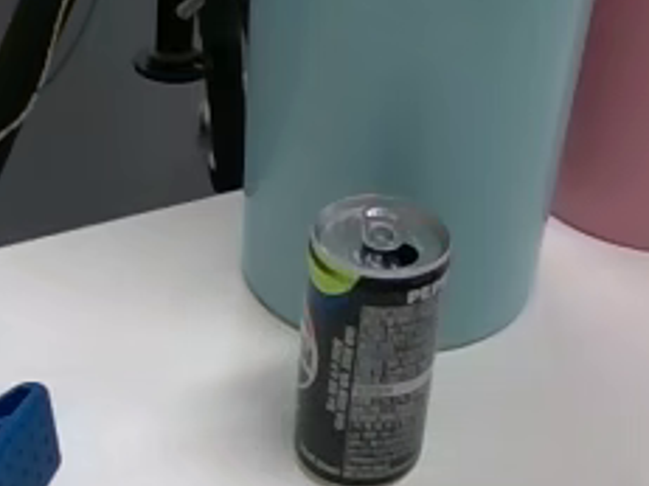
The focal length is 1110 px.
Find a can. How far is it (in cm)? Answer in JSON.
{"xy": [372, 304], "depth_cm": 39.0}
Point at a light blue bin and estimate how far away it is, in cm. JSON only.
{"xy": [434, 7], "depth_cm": 42.7}
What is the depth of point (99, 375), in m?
0.470
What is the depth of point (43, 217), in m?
2.142
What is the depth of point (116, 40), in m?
2.912
